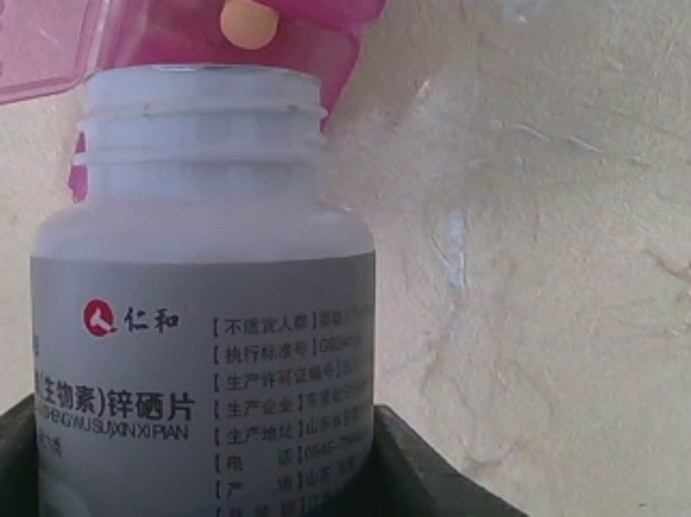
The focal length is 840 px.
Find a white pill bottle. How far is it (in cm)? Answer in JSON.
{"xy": [204, 292], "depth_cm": 10.2}
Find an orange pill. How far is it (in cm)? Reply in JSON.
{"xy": [247, 22], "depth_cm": 12.8}
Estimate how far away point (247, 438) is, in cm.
10.5
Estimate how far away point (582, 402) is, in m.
0.215
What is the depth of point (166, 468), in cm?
10.4
